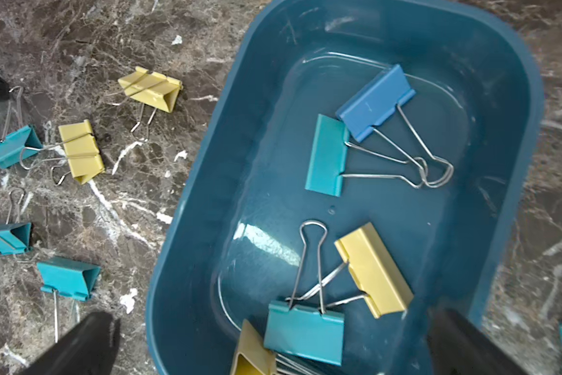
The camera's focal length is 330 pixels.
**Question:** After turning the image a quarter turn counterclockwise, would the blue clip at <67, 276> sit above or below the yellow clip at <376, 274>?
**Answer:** below

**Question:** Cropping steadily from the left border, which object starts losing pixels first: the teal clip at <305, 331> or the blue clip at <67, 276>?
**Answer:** the blue clip

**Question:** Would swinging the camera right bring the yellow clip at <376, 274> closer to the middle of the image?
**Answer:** yes

